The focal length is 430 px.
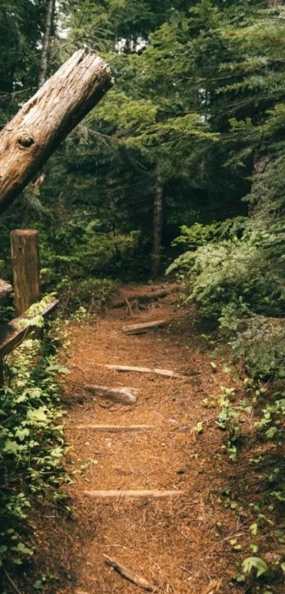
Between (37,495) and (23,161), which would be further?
(37,495)

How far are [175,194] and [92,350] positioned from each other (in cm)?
722

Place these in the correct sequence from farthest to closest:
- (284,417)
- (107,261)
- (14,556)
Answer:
(107,261) > (284,417) > (14,556)

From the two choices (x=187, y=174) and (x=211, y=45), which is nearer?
(x=211, y=45)

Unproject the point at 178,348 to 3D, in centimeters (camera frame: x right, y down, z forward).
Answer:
(65, 93, 782)

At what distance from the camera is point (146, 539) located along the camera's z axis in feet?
13.1

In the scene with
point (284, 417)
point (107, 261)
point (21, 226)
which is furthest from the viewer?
point (107, 261)

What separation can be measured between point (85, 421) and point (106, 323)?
4.02 metres

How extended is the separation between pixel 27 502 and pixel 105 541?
81 centimetres

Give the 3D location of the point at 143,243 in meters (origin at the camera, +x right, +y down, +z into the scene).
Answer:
(0.02, -1.78, 14.36)

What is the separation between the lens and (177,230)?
14203 millimetres

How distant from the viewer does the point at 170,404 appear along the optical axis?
6.03 m

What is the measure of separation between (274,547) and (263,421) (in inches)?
53.9

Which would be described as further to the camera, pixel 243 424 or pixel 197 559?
pixel 243 424

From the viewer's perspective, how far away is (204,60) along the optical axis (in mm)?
7473

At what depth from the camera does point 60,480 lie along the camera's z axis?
14.7ft

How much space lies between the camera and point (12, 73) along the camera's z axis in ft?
36.5

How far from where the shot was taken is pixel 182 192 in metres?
13.5

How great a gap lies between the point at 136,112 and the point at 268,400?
524 cm

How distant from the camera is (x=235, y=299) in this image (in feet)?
23.6

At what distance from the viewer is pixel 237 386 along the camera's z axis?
5738 millimetres

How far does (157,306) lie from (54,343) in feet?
11.5

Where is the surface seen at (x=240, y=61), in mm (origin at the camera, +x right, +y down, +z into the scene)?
(1891, -4531, 8320)
